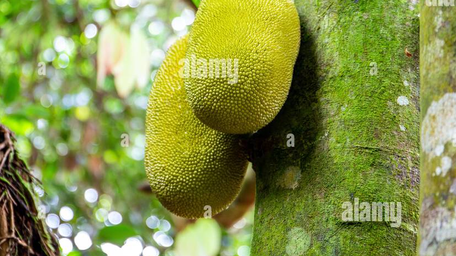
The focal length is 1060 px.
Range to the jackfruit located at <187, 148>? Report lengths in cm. 192.9 centimeters
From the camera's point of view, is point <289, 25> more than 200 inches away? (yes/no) No
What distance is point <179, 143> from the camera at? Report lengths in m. 1.948 meters
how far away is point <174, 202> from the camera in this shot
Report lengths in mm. 1943 millimeters
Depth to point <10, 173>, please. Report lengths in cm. 208.1 centimeters
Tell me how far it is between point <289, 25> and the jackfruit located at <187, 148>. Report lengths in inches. 12.0 inches
